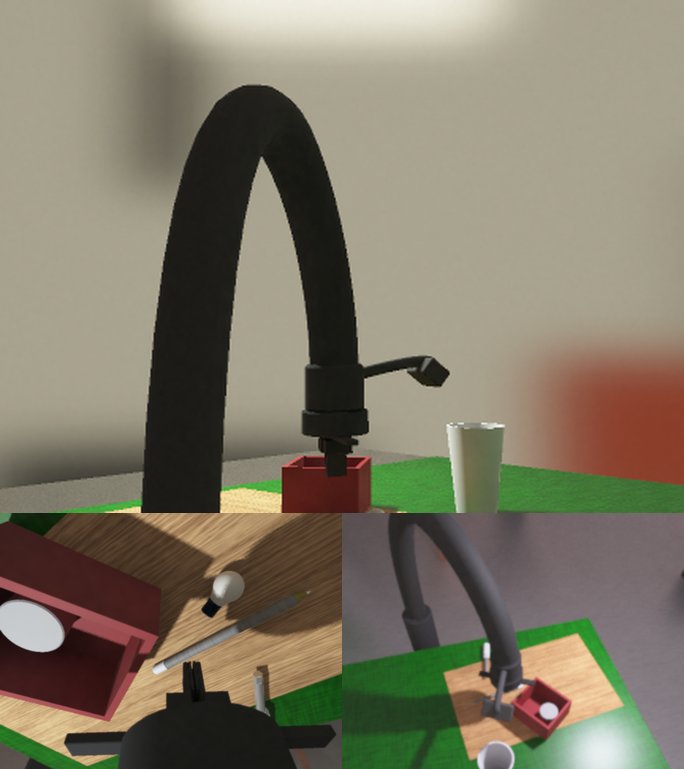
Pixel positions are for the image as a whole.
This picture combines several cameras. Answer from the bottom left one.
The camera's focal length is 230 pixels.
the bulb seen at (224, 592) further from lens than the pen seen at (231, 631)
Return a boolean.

False

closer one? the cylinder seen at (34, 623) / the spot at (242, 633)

The cylinder seen at (34, 623).

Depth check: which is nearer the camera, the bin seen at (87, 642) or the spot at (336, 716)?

The bin seen at (87, 642).

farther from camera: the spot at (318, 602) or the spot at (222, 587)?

The spot at (318, 602).

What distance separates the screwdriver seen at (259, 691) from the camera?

Around 0.234 m.

